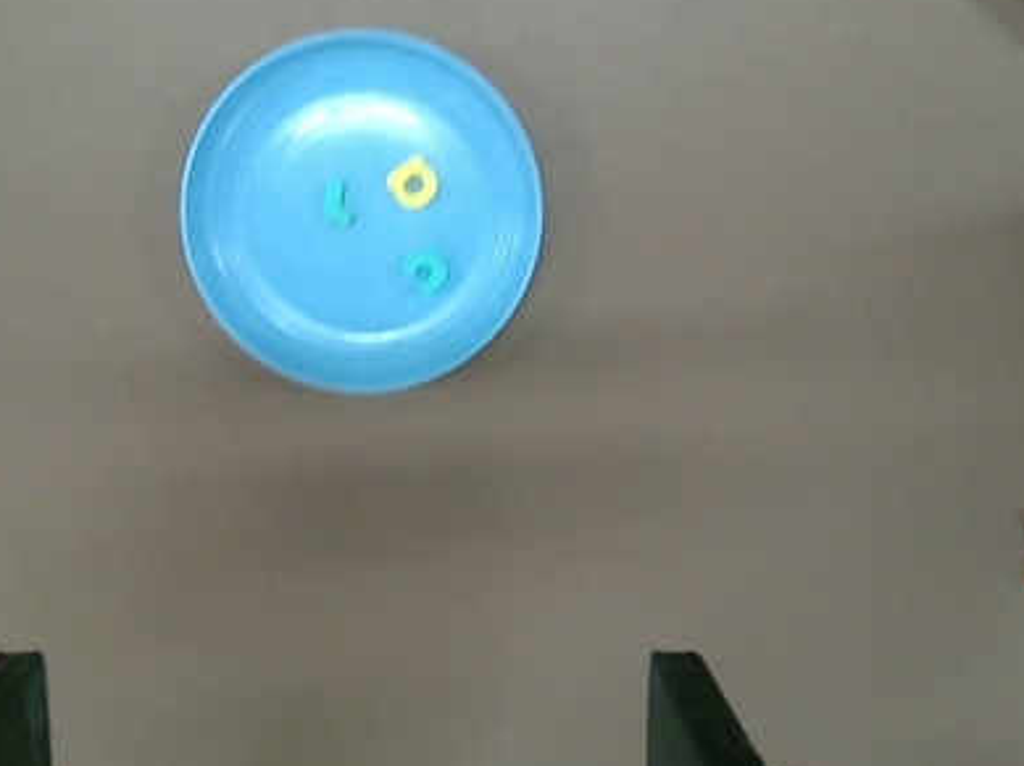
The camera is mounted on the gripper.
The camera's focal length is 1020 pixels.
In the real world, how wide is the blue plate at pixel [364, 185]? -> Around 19.6 centimetres across.
